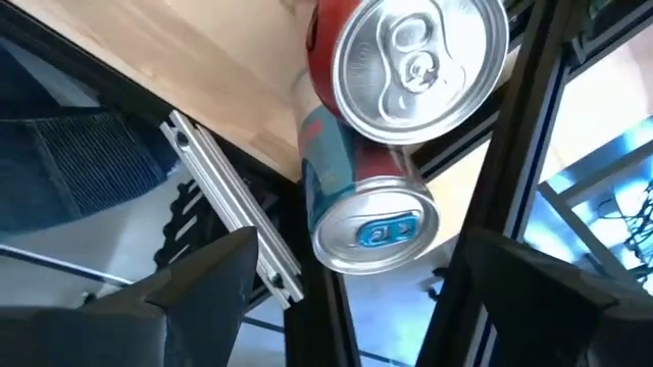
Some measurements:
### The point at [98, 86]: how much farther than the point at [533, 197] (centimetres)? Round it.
5

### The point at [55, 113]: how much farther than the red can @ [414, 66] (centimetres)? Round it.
35

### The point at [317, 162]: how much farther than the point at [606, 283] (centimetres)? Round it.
7

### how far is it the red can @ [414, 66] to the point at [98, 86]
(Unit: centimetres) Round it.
21

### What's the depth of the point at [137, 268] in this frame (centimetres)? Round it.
110

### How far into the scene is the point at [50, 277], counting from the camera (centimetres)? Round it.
100

